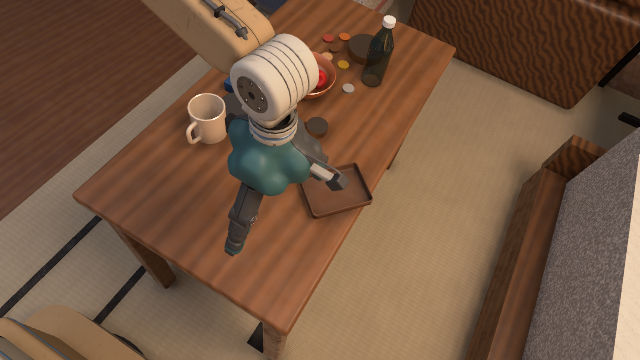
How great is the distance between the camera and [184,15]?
40.9cm

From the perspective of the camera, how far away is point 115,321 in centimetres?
143.4

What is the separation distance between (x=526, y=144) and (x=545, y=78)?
0.419 metres

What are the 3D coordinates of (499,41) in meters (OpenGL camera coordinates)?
(1.003, 0.774, -2.192)

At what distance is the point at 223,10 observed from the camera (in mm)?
389

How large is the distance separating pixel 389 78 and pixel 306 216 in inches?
21.97

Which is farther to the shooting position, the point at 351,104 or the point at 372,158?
the point at 351,104

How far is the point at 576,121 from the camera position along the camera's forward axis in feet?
7.427

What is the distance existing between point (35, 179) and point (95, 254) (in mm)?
473

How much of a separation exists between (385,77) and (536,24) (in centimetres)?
130.2

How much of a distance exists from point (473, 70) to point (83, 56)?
221.1 cm

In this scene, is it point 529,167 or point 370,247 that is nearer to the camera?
point 370,247

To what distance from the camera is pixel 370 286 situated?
161.5cm

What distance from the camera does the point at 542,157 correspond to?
209.0 centimetres

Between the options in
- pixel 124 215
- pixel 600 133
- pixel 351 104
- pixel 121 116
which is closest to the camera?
pixel 124 215

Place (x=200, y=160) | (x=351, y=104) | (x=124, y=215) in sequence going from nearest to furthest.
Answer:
(x=124, y=215) → (x=200, y=160) → (x=351, y=104)

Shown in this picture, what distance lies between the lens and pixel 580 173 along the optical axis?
1626 millimetres

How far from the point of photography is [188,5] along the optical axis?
0.393 m

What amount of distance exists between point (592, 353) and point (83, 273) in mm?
1683

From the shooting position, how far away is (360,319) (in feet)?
5.058

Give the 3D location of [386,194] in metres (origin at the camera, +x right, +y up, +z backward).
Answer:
(0.314, -0.069, -1.854)

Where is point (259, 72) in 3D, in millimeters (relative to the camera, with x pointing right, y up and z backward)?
(-59, 104, -380)

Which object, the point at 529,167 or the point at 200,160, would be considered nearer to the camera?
the point at 200,160
